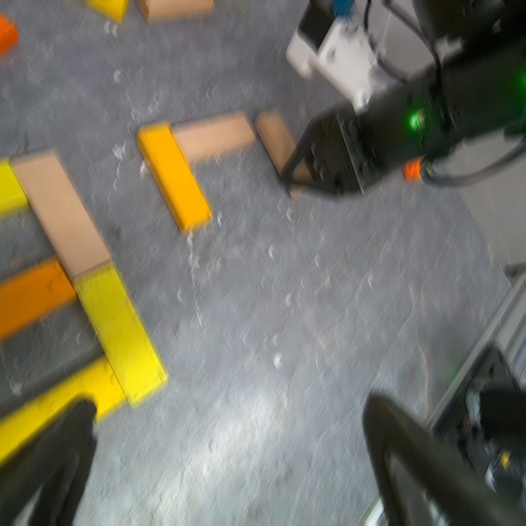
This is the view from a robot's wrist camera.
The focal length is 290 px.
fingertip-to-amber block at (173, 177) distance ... 200 millimetres.
